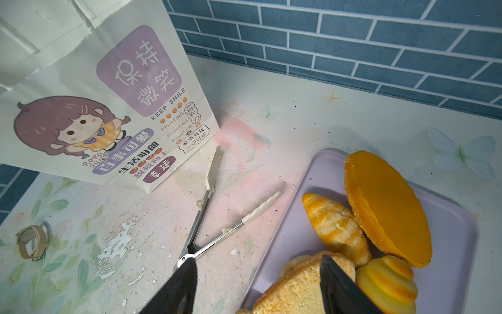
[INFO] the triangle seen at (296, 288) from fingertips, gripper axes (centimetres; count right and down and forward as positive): [+6, +16, +8]
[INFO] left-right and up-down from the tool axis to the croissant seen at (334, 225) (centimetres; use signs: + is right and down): [+13, +12]
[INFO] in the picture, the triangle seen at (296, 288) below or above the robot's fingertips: below
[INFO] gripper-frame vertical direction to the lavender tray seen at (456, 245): down
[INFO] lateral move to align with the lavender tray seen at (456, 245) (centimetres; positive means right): +33
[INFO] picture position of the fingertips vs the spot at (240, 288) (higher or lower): higher
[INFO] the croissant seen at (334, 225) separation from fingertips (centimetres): 23
